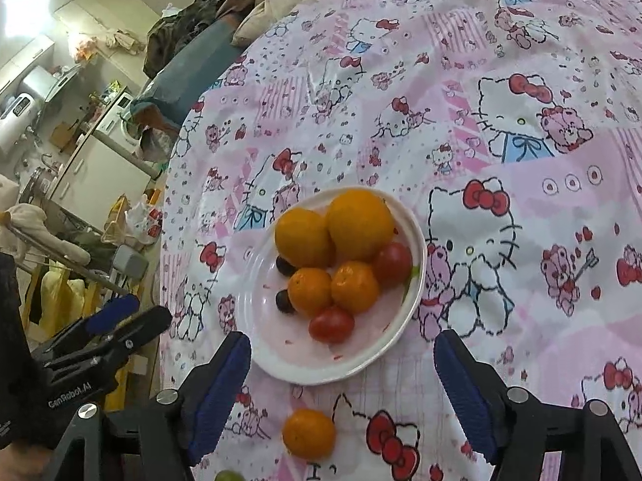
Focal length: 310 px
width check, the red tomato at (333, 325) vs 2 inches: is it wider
Nope
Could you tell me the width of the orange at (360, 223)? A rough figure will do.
Measured across, the orange at (360, 223) comes to 2 inches.
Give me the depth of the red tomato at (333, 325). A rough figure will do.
In camera coordinates, the red tomato at (333, 325) has a depth of 10 inches.
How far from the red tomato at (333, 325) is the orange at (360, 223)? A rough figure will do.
The distance from the orange at (360, 223) to the red tomato at (333, 325) is 3 inches.
